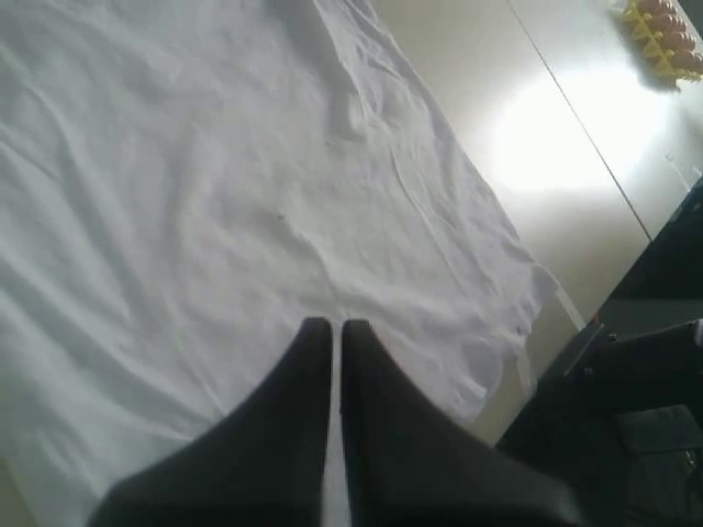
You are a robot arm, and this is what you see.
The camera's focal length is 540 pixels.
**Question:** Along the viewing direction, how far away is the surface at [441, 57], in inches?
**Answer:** About 23.9in.

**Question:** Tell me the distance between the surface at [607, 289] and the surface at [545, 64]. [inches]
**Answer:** About 13.8in.

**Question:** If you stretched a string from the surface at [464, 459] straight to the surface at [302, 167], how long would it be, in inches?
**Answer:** About 13.9in.

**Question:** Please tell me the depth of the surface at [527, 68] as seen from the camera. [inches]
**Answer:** About 29.1in.

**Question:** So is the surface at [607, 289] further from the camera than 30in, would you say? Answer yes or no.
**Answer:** No.

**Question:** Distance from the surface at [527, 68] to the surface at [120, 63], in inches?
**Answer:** About 22.5in.

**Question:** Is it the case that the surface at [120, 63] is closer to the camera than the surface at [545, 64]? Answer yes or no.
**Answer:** Yes.

